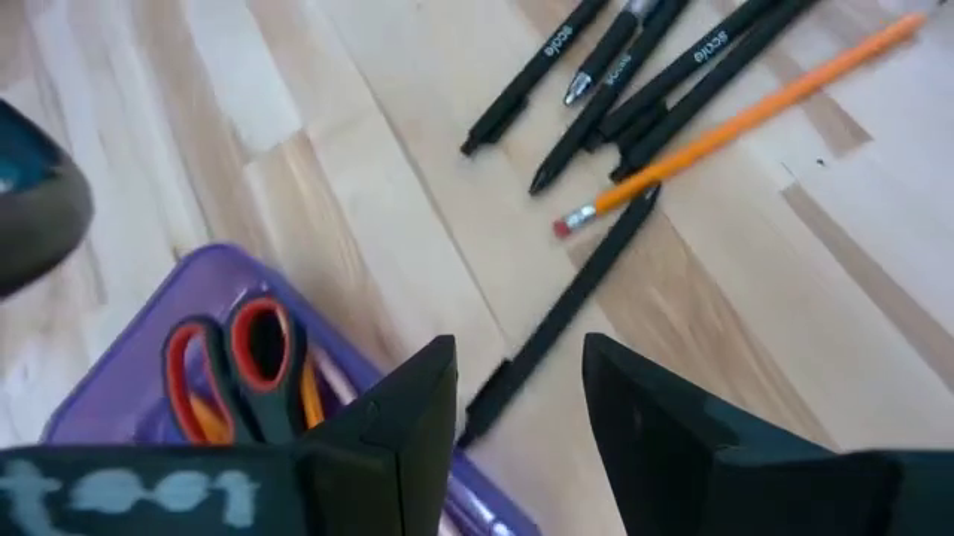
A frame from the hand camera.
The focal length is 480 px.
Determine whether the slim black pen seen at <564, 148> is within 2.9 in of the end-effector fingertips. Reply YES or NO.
NO.
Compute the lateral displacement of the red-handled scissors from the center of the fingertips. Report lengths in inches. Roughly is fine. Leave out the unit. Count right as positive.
-5
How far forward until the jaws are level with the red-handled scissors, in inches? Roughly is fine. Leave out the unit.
4
